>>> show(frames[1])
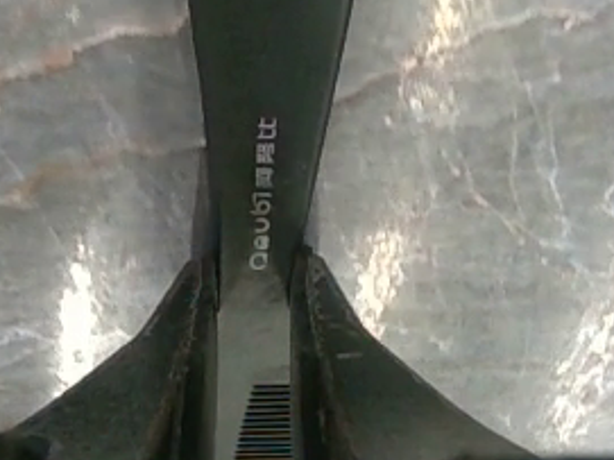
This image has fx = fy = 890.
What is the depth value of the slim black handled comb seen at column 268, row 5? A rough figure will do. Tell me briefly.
The camera is 0.11 m from the slim black handled comb seen at column 268, row 5.
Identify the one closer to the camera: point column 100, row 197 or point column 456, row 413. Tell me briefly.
point column 456, row 413
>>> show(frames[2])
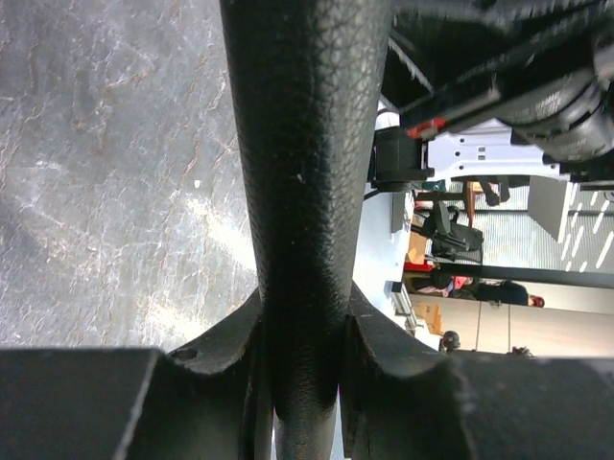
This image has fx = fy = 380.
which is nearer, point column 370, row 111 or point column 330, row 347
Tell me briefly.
Point column 370, row 111, I think.
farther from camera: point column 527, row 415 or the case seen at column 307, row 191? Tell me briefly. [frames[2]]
The case seen at column 307, row 191 lies farther out.
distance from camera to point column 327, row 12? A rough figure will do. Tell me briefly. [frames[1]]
Maybe 0.11 m.
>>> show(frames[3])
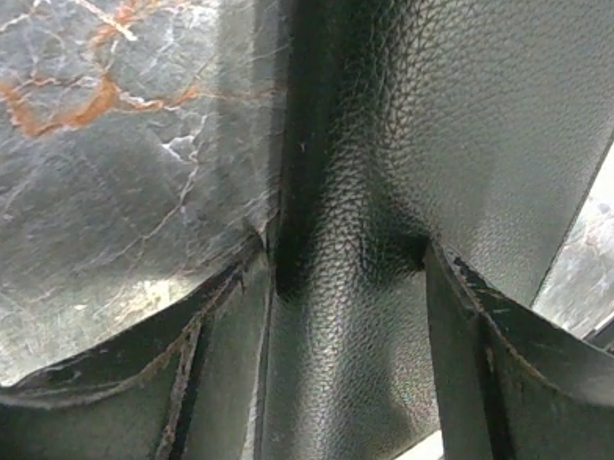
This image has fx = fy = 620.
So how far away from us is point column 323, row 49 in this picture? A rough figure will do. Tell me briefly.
Roughly 0.11 m from the viewpoint.
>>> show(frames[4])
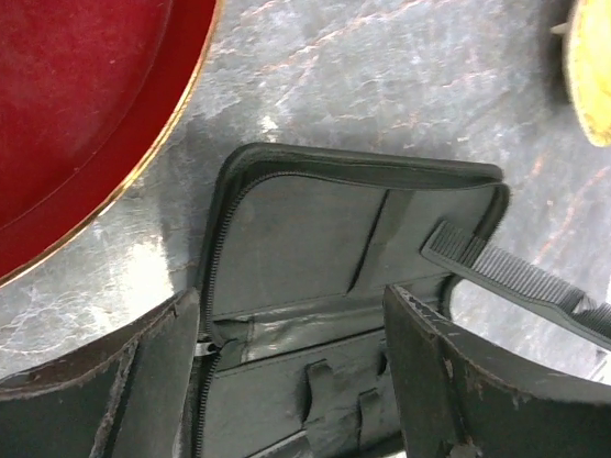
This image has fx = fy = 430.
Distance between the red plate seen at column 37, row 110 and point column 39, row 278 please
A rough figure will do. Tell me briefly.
Roughly 0.06 m.
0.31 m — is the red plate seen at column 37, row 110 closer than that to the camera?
yes
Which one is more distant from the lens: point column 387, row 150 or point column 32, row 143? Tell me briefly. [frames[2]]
The more distant is point column 387, row 150.
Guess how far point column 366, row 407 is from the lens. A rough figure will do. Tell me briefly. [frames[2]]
That's 0.08 m.
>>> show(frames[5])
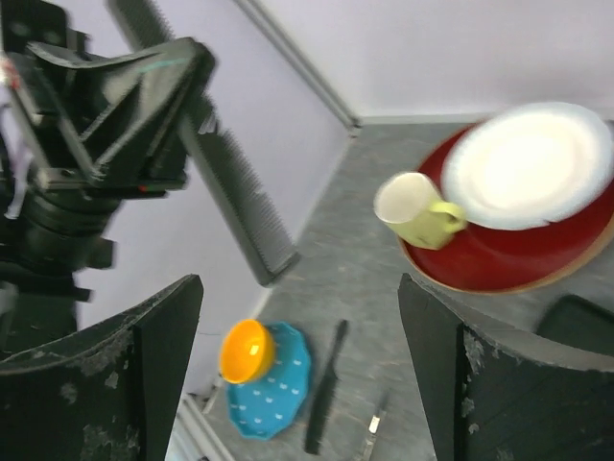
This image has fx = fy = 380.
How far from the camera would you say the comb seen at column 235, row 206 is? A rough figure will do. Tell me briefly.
About 0.17 m.
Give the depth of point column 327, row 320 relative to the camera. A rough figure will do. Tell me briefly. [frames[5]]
The camera is 0.65 m from point column 327, row 320.
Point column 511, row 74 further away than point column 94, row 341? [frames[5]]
yes
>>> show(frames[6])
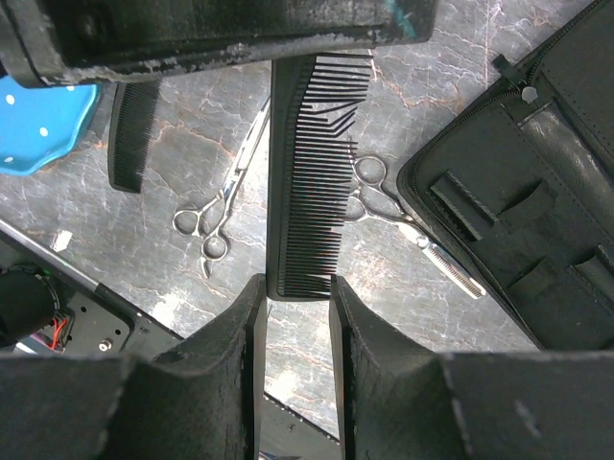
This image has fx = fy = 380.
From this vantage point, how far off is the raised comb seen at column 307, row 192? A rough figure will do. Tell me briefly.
0.13 m.
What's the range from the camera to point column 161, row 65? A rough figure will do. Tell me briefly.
0.07 m.
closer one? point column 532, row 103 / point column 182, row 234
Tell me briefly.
It's point column 532, row 103.
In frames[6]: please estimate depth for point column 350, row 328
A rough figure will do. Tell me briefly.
About 0.09 m.
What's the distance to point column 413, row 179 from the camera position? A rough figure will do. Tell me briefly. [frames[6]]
About 0.27 m from the camera.
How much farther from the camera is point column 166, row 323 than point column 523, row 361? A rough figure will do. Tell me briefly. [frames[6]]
Approximately 0.33 m.
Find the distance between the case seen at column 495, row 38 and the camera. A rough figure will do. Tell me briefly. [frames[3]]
The depth is 0.13 m.
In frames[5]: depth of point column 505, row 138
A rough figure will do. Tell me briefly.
I'd estimate 0.56 m.
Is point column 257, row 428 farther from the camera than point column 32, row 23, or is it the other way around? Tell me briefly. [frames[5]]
The more distant is point column 257, row 428.
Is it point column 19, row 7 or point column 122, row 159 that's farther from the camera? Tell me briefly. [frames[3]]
Point column 122, row 159 is farther.
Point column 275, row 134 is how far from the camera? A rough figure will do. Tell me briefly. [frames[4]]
Around 0.22 m.
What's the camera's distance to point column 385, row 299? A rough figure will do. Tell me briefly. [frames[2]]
0.90 m.
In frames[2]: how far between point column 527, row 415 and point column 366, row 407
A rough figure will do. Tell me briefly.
approx 0.05 m
